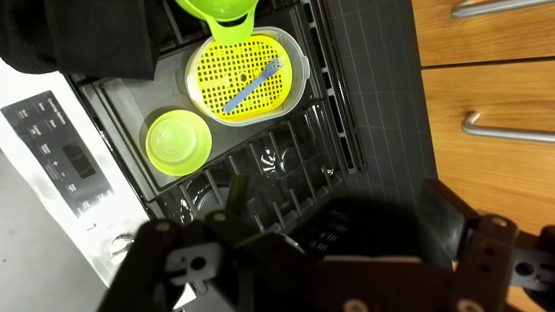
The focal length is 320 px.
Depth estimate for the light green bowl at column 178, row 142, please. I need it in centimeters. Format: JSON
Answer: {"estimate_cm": 60.8}
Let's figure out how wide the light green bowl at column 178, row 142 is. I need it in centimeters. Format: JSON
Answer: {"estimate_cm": 12.1}
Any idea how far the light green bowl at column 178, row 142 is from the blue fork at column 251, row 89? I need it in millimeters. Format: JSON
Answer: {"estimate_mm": 184}
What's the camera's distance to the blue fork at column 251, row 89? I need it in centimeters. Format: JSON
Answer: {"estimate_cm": 65.7}
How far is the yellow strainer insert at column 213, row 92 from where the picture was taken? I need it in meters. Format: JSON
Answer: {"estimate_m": 0.612}
